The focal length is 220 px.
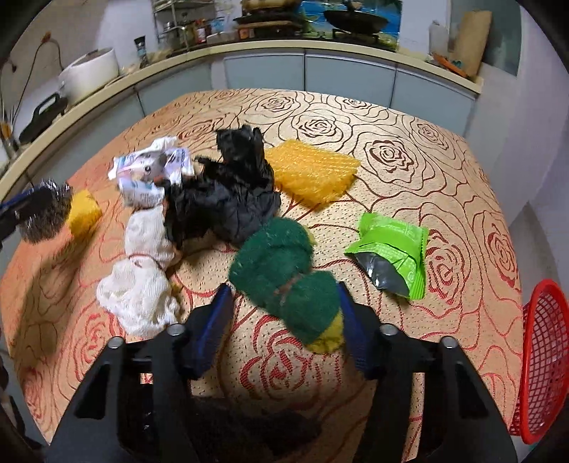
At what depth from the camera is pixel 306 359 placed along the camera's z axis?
4.04 inches

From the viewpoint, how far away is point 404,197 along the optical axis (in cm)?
17.4

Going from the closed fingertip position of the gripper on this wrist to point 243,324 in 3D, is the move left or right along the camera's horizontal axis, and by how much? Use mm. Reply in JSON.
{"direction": "left", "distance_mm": 23}

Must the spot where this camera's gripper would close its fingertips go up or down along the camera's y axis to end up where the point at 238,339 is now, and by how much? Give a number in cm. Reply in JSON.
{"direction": "down", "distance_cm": 2.2}

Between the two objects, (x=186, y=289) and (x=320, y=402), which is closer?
(x=320, y=402)

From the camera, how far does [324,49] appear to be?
0.606 m

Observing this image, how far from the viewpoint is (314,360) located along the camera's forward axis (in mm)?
102

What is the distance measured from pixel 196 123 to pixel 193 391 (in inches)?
13.32

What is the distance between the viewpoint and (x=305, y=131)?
24.9 centimetres

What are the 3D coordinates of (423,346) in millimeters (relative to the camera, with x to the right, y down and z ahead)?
(57, 45, 66)

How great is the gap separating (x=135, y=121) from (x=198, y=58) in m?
0.428

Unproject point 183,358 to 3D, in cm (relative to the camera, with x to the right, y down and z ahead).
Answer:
(-3.5, 4.4, 6.3)

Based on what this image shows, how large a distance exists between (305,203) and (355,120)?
0.198 metres

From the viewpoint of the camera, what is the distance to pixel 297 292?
0.323ft

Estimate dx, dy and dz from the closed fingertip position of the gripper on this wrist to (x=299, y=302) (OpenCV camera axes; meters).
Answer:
(0.007, -0.005, -0.033)

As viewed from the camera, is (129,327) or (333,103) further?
(333,103)

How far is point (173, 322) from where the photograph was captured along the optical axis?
103 mm

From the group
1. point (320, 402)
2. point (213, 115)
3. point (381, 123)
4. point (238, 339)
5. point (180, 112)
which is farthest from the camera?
point (180, 112)

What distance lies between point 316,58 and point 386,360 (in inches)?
36.83

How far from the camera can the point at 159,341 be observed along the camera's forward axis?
6.6 centimetres

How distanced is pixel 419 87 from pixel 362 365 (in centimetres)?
96.0

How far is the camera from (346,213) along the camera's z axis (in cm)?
16.4

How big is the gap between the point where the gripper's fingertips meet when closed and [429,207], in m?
0.150

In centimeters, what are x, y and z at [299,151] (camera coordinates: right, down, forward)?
(1.6, -7.5, 18.9)

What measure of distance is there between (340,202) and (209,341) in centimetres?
13.9

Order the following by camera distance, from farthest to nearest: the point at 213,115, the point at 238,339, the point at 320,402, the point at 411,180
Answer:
1. the point at 213,115
2. the point at 411,180
3. the point at 238,339
4. the point at 320,402
